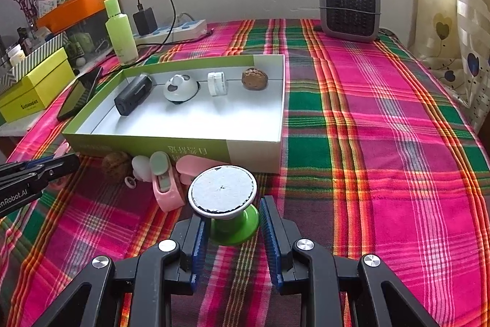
Q: A crop window is centered on the bumpy walnut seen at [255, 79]. To re-center it on the pink stapler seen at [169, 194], which way should it slide, right or left?
A: Left
Q: Suppose we store range-from-camera for the bumpy walnut and the pink stapler. Which gets the maximum of the two ranges, the bumpy walnut or the pink stapler?
A: The bumpy walnut
Q: Is `depth(the bumpy walnut) - depth(the pink stapler)` positive or negative?
A: Positive
Q: If a bug swapped left and right in a detector, which object would it wrongly call the left one, the bumpy walnut or the pink stapler?
A: The bumpy walnut
